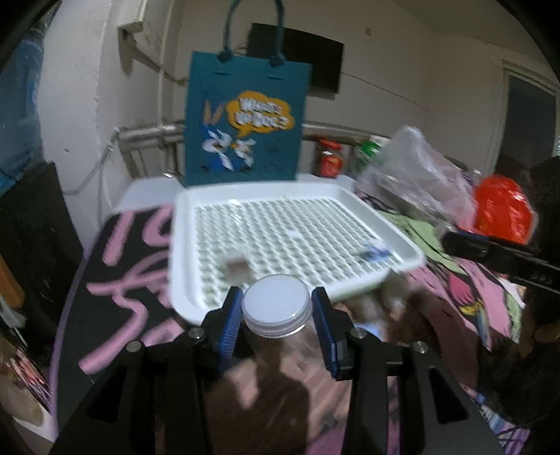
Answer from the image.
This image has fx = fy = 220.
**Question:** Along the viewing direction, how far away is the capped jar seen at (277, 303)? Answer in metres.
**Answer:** Depth: 0.109 m.

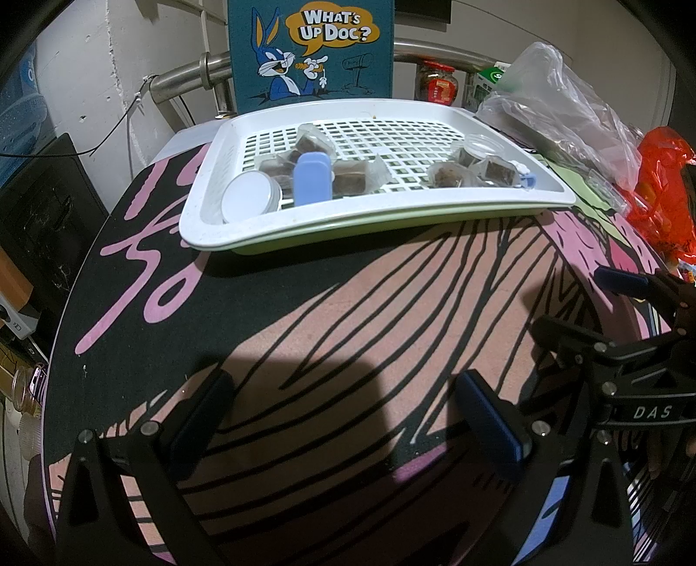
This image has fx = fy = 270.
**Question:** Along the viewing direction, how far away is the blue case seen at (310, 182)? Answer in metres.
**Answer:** Depth: 0.133 m.

